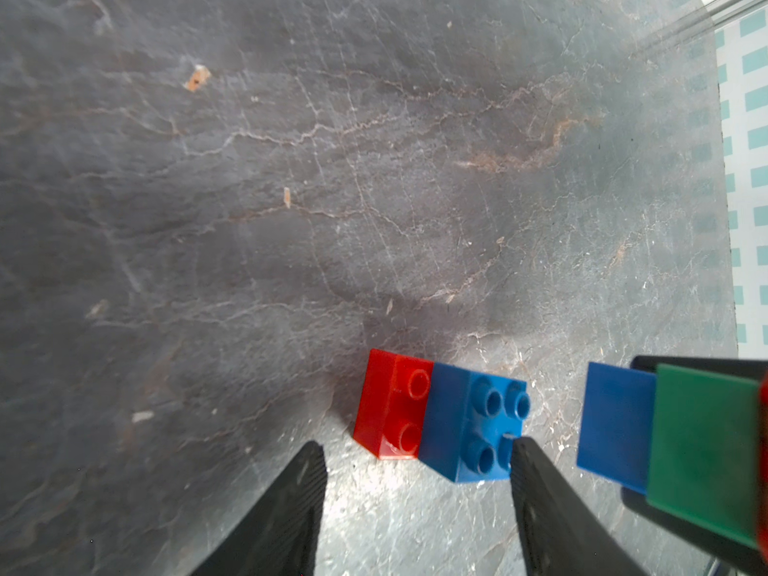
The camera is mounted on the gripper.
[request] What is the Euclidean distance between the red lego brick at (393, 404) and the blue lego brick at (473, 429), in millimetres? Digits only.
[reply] 27
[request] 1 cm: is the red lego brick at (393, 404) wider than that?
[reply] yes
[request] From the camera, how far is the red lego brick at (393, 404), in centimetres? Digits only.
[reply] 11.0
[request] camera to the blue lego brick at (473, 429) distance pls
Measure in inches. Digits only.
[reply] 4.1
